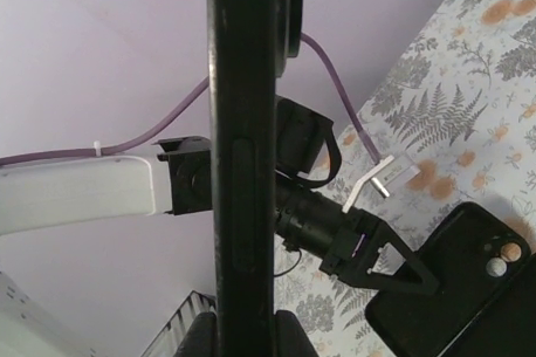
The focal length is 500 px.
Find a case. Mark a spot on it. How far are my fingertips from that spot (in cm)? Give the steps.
Where the fingertips would meet: pixel (252, 343), depth ≈ 9.5 cm
Case: pixel (417, 323), depth ≈ 46.8 cm
Ahead = object depth - fingertip depth = 46.8 - 9.5 = 37.3 cm
Right of the fingertips ≈ 16.2 cm
Down from the fingertips ≈ 11.4 cm
Distance = √(ahead² + right² + down²) = √(37.3² + 16.2² + 11.4²) = 42.2 cm
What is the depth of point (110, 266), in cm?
81.0
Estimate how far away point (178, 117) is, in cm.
75.4
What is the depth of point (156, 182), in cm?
44.2
